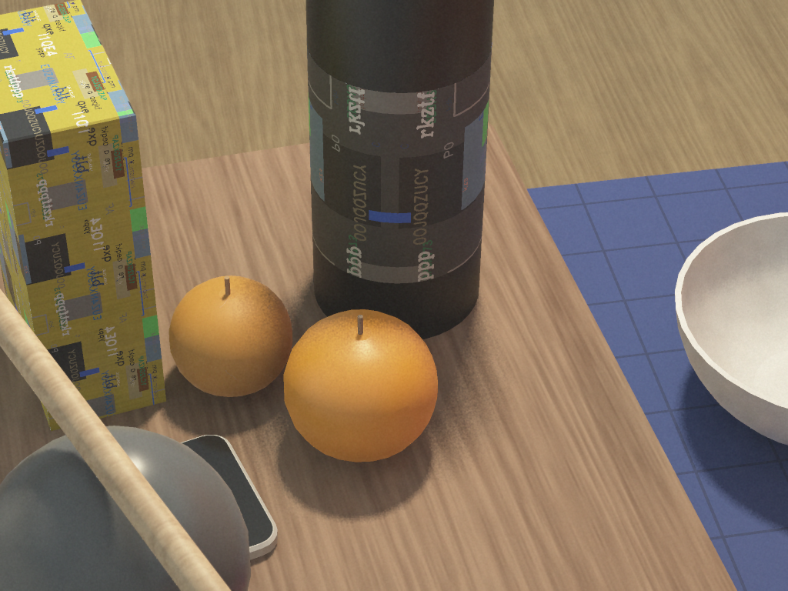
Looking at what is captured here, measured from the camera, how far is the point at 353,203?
2.862ft

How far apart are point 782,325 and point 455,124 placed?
8.38 inches

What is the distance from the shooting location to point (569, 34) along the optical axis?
233.8cm

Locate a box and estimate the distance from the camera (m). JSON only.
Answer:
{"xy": [76, 209], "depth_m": 0.796}

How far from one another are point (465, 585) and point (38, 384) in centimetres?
39.4

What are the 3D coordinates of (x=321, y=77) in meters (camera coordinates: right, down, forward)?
(-0.034, -0.102, 0.840)

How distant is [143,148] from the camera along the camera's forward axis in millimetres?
2145

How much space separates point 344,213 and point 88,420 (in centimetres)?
45.4

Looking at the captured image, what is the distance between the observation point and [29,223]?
2.596ft

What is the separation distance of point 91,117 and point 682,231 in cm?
36.8

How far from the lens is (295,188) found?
1020mm

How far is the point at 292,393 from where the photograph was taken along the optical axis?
0.834 meters

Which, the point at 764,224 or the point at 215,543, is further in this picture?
the point at 764,224

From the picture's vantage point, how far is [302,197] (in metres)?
1.015

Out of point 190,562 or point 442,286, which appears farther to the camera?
point 442,286

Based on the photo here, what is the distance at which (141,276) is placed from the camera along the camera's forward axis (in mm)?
834

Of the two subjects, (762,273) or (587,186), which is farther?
(587,186)

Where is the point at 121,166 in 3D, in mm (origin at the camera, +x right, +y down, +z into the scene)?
(-120, -57, 790)
